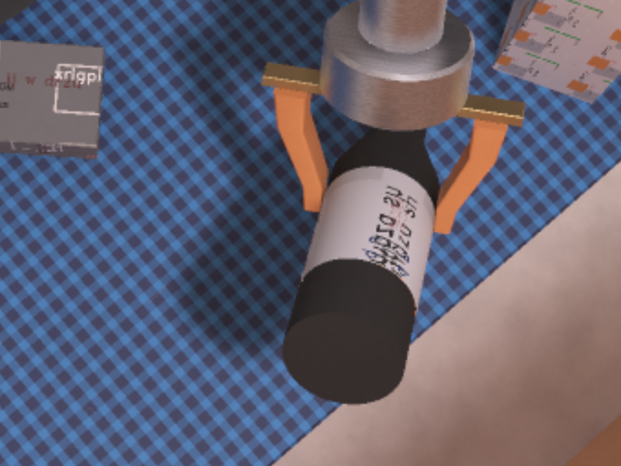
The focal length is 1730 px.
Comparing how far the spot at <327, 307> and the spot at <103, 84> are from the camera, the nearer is the spot at <327, 307>.
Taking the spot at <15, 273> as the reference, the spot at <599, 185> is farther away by 0.70 metres.
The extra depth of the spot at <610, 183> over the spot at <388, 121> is 0.93 metres.
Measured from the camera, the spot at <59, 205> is 1.08 metres away.
